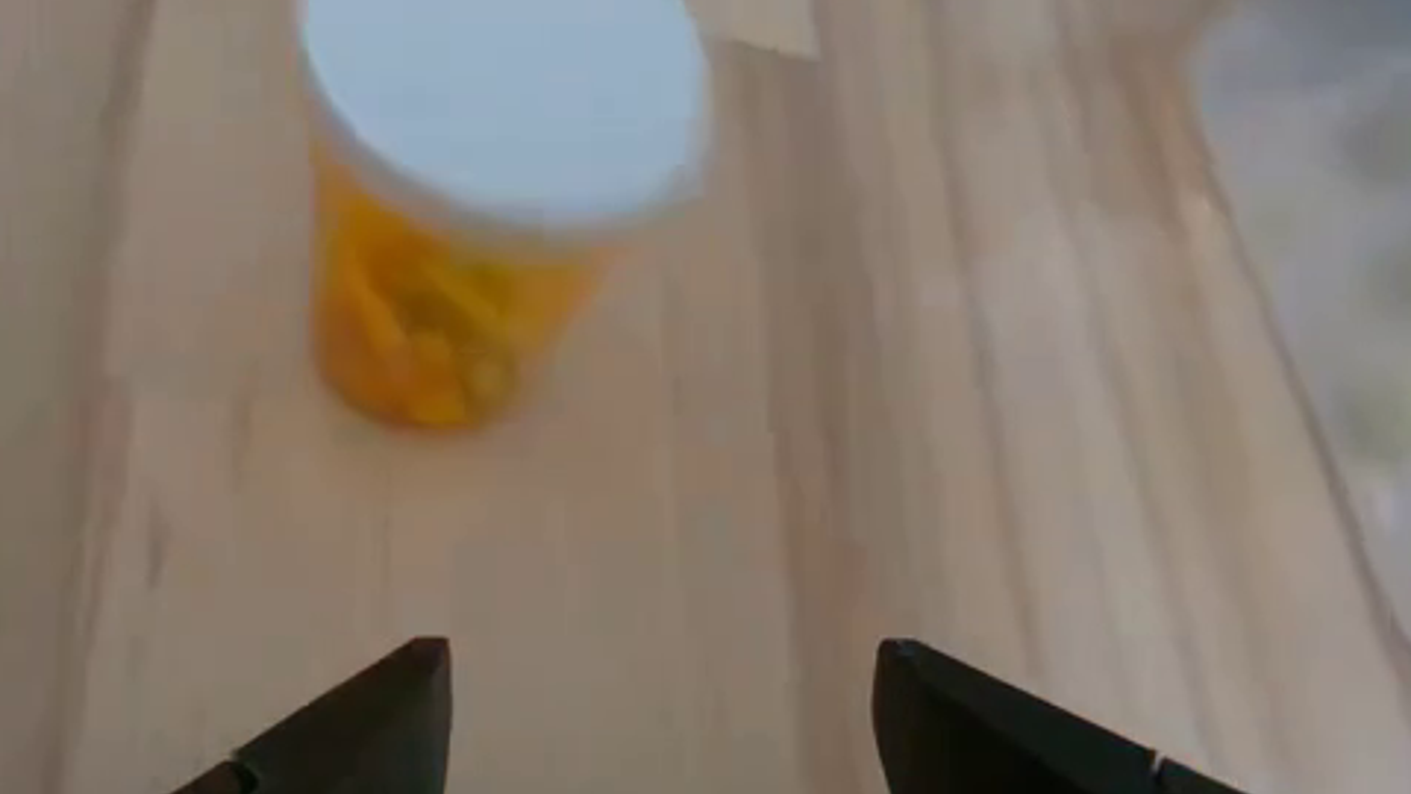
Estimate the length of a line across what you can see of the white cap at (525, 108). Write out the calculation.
Physical size ~ 4.1 cm
Endpoints: (318, 108), (706, 108)
Size in the image = 706 - 318 = 388 px
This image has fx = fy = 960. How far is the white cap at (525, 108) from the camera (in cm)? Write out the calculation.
Depth = focal length * physical size / size in the image = 960 * 4.1 / 388 = 10.1 cm
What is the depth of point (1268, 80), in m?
0.248
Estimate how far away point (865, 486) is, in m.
0.178
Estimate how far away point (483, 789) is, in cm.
14.2
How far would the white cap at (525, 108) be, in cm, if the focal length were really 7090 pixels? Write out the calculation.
Depth = focal length * physical size / size in the image = 7090 * 4.1 / 388 = 74.9 cm
